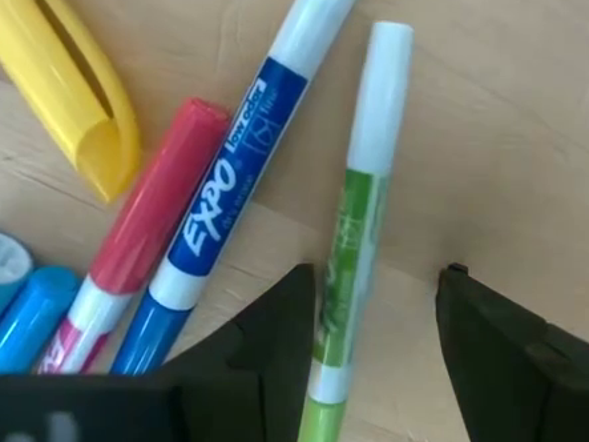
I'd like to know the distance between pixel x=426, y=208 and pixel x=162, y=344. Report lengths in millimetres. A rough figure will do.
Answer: 73 mm
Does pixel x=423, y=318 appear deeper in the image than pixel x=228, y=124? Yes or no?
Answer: yes
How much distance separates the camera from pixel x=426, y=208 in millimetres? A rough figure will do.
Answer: 104 mm
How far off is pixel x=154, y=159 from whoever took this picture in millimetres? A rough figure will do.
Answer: 96 mm
